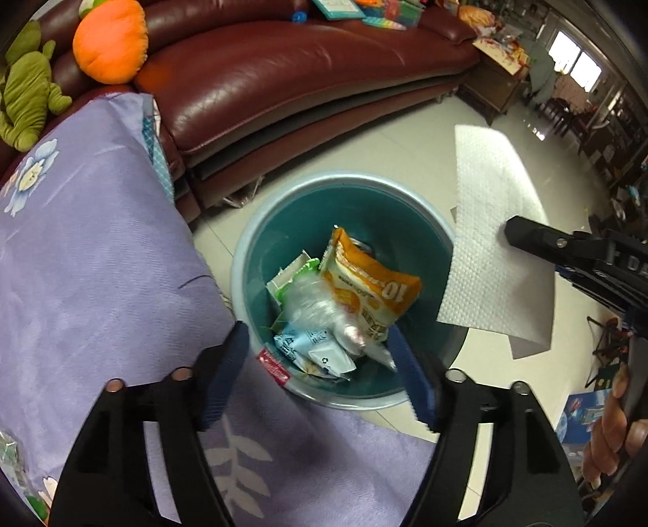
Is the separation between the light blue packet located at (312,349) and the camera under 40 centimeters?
yes
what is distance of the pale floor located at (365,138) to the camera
about 91.2 centimeters
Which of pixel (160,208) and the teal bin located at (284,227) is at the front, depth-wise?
pixel (160,208)
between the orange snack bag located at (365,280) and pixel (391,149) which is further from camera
pixel (391,149)
